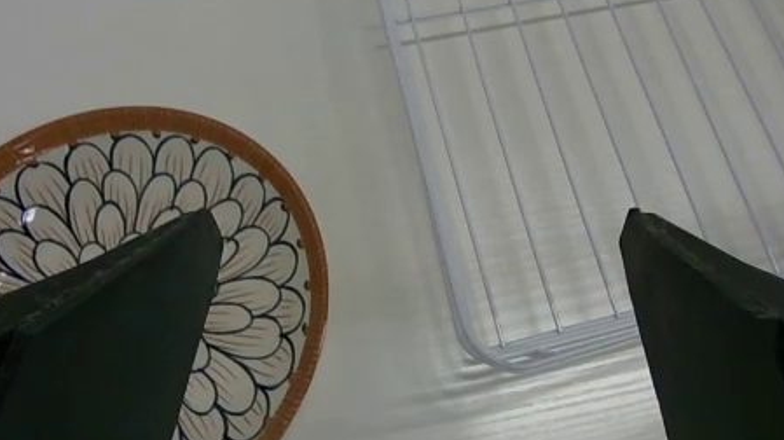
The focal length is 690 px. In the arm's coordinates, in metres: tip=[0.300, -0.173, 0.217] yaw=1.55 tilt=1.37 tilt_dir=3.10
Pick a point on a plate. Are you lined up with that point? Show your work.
Plate: pixel (84, 182)
Going straight down, the gripper lands at: (392, 387)
Offset right in the picture ≈ -0.165 m
Offset up in the picture ≈ 0.100 m
Picture right, in the arm's axes = (cos(yaw), sin(yaw)) = (cos(1.55), sin(1.55)) = (0.021, 1.000)
Picture up, in the arm's axes = (-sin(yaw), cos(yaw)) = (-1.000, 0.021)
Move = offset right × picture right + offset up × picture up = -0.165 × (0.021, 1.000) + 0.100 × (-1.000, 0.021) = (-0.103, -0.163) m
Target = tip + move = (0.300, -0.173) + (-0.103, -0.163) = (0.197, -0.336) m
Distance to move = √((-0.103)² + (-0.163)²) = 0.193 m
Lined up (within 0.02 m)? 0.193 ≥ 0.02, so no
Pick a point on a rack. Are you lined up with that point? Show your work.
Rack: pixel (636, 4)
Going straight down, the gripper lands at: (392, 387)
Offset right in the picture ≈ 0.154 m
Offset up in the picture ≈ 0.239 m
Picture right, in the arm's axes = (cos(yaw), sin(yaw)) = (cos(1.55), sin(1.55)) = (0.021, 1.000)
Picture up, in the arm's axes = (-sin(yaw), cos(yaw)) = (-1.000, 0.021)
Move = offset right × picture right + offset up × picture up = 0.154 × (0.021, 1.000) + 0.239 × (-1.000, 0.021) = (-0.236, 0.159) m
Target = tip + move = (0.300, -0.173) + (-0.236, 0.159) = (0.064, -0.014) m
Distance to move = √((-0.236)² + 0.159²) = 0.285 m
Lined up (within 0.02 m)? 0.285 ≥ 0.02, so no
